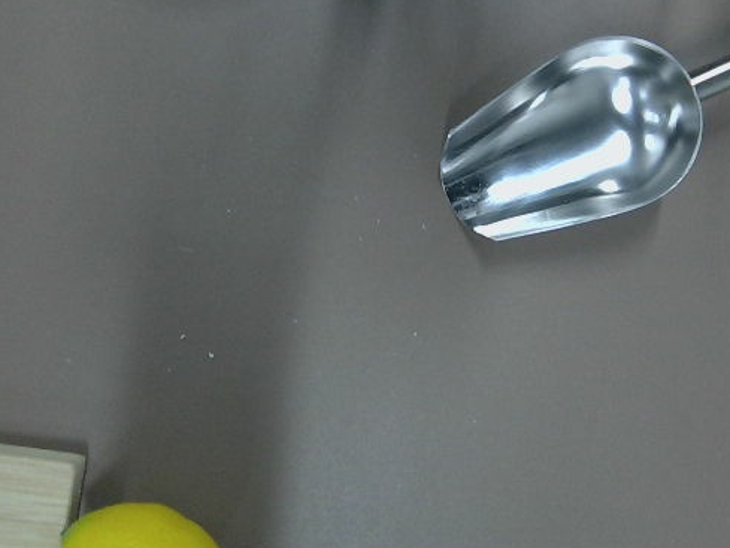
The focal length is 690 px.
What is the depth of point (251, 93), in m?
0.41
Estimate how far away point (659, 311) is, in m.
0.42
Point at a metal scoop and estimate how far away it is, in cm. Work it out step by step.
Position in the image: (593, 136)
Opposite edges: (611, 37), (681, 179)
Size in pixels = √((681 - 611)² + (179 - 37)²) = 158 px
Actual size ≈ 8.8 cm
Depth = focal length × actual size / size in pixels = 690 × 8.8 / 158 = 38.4 cm
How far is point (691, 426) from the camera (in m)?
0.42
